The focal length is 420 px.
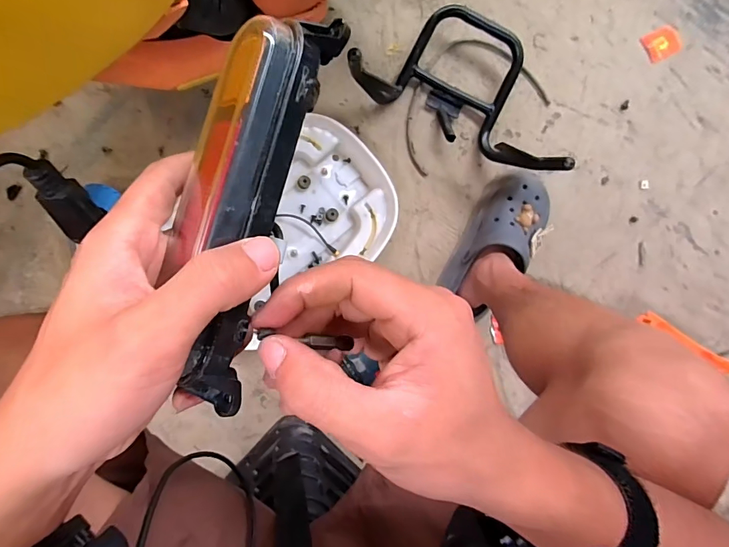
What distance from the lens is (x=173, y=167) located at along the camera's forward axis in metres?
0.18

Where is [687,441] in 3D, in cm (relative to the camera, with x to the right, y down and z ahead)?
(18.7, 9.8, 26.7)

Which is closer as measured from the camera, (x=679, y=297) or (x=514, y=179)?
(x=514, y=179)

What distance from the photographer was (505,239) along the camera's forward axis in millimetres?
657

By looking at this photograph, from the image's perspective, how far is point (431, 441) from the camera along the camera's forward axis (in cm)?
15.9

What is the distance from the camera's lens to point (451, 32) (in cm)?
71.6

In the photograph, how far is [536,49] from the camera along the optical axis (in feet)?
2.49

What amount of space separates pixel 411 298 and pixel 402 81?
0.61 metres

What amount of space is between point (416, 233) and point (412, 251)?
0.105 ft

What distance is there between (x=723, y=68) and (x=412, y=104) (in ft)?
1.97

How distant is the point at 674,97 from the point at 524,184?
38.0 centimetres

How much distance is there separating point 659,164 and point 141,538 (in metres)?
0.93

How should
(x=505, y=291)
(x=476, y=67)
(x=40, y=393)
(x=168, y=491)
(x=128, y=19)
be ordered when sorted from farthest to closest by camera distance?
1. (x=476, y=67)
2. (x=505, y=291)
3. (x=168, y=491)
4. (x=128, y=19)
5. (x=40, y=393)

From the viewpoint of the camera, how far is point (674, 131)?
2.639 feet

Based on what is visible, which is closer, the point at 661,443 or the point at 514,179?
the point at 661,443

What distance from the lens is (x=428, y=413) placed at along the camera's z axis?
0.16 metres

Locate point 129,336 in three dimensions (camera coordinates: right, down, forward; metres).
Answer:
(-0.074, 0.020, 0.127)

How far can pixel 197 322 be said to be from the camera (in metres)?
0.13

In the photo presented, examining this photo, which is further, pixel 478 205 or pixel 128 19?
pixel 478 205

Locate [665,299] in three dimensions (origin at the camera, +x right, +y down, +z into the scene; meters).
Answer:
(0.528, 0.045, 0.797)

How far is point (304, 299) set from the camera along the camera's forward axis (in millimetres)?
167

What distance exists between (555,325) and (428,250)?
31.6cm

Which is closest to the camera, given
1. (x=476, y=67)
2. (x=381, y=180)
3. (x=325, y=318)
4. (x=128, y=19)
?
(x=325, y=318)
